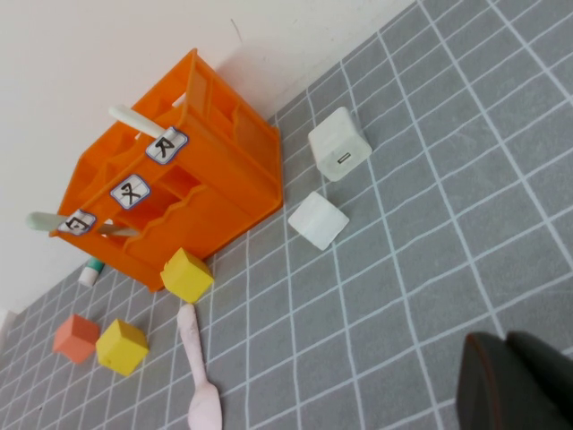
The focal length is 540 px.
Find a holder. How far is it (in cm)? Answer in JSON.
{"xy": [223, 178], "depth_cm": 51.0}
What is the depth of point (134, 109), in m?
0.580
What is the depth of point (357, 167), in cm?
49.5
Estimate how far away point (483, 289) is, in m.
0.331
